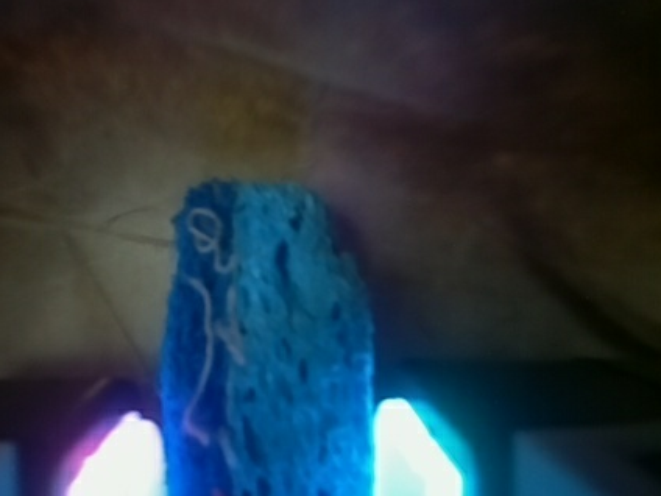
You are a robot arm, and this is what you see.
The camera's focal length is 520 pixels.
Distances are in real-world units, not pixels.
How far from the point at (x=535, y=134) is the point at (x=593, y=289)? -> distance from the point at (x=593, y=289) to the point at (x=535, y=134) is roughly 2.6 cm
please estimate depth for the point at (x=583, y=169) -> From where the picture was taken, the point at (x=583, y=169) is about 8.4 cm away.
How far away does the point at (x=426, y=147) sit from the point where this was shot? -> As far as I can tell, the point at (x=426, y=147) is 8.4 cm from the camera.
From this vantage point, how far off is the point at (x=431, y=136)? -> Seen from the camera, the point at (x=431, y=136) lies at a depth of 8.4 cm.
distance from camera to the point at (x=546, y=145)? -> The distance between the lens and the point at (x=546, y=145) is 8.4 cm.
